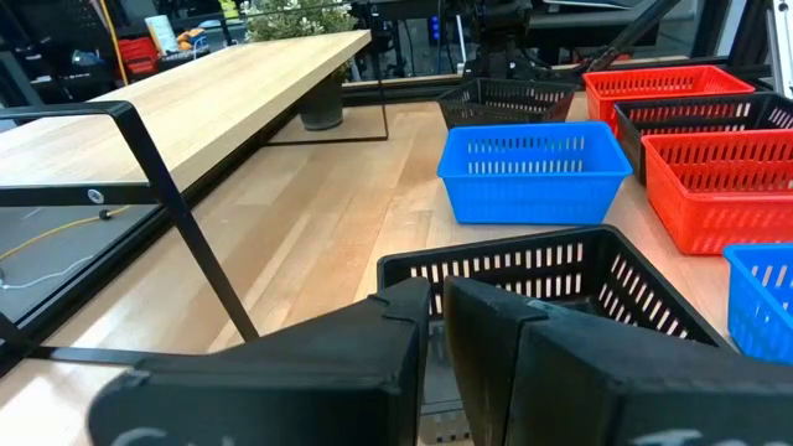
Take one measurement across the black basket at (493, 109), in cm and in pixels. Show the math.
Actual size ~ 17.3 cm
Opposite edges: (440, 105), (572, 96)
Apparent size = sqrt((572 - 440)**2 + (105 - 96)**2) = 132 px
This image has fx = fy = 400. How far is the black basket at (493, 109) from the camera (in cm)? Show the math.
Depth = focal length * actual size / apparent size = 400 * 17.3 / 132 = 52.4 cm
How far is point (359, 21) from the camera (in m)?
0.586
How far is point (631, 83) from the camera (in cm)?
54.5
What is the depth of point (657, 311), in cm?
21.8
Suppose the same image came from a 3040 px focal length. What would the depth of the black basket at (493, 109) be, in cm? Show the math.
Depth = focal length * actual size / apparent size = 3040 * 17.3 / 132 = 398.4 cm
